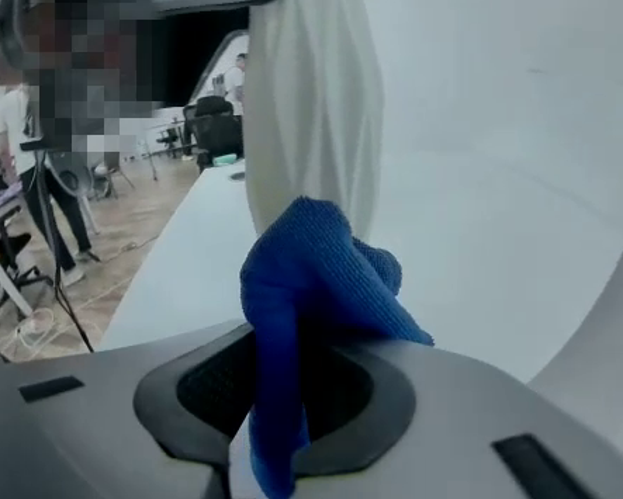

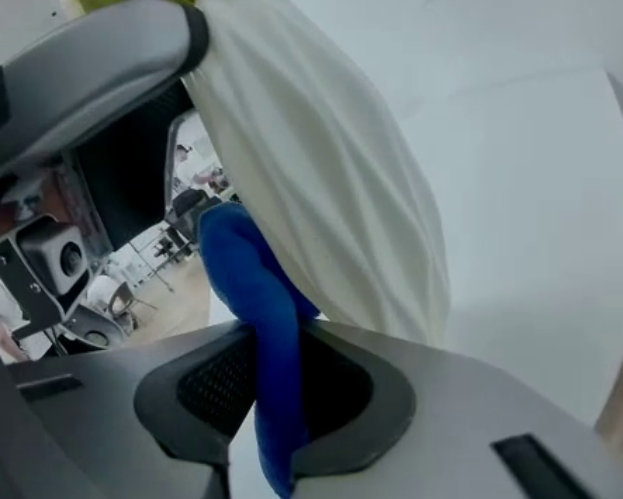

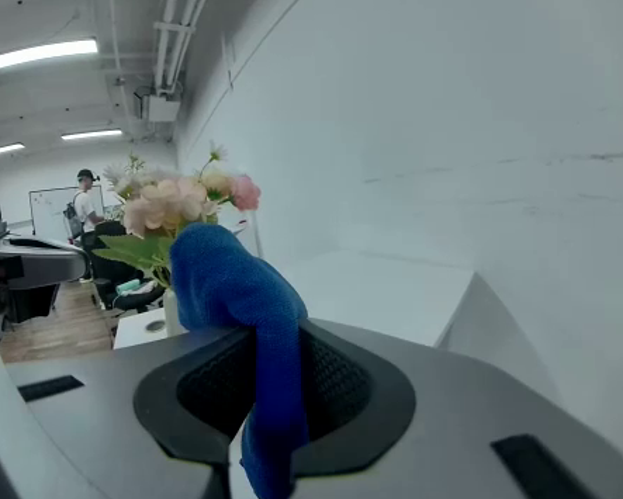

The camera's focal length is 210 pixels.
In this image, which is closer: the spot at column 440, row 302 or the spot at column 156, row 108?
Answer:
spot at column 440, row 302
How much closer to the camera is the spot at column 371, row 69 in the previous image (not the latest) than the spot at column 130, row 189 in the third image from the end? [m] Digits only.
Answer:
1.93
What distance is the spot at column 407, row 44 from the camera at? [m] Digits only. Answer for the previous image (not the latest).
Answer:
0.53
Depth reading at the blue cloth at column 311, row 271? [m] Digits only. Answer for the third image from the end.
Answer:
0.09
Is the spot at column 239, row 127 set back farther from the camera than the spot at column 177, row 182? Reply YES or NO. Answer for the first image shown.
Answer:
NO.
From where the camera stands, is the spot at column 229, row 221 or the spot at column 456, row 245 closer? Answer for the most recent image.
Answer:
spot at column 456, row 245
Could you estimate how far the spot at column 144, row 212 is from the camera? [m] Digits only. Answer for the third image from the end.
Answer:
2.04
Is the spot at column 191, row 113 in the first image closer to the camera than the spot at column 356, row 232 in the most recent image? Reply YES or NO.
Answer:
NO.
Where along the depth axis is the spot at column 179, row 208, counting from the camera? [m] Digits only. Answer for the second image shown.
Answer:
1.83
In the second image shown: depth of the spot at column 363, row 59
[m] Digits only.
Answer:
0.72
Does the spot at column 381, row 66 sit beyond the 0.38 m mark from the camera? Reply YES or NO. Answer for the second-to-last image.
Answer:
YES.
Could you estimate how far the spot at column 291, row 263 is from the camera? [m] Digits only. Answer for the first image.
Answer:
0.09
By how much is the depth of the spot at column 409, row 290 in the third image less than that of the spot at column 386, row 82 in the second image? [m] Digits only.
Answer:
0.14
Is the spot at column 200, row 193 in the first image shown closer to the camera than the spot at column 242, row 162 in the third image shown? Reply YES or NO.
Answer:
YES.
